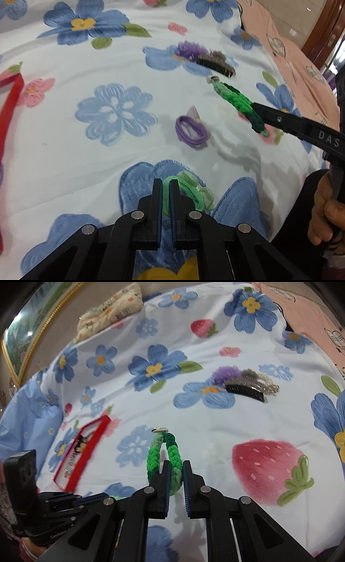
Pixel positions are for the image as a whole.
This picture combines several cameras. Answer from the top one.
Work out how much farther the pink cloth at (289, 58) lies from the camera than the bow at (193, 193) does. [centimeters]
=> by 60.2 cm
Which one is closer up, the spot at (255, 156) or the spot at (67, 38)?
=> Pretty sure it's the spot at (255, 156).
Estimate the distance from the camera to the spot at (113, 41). [centimeters]
=> About 31.1 cm.
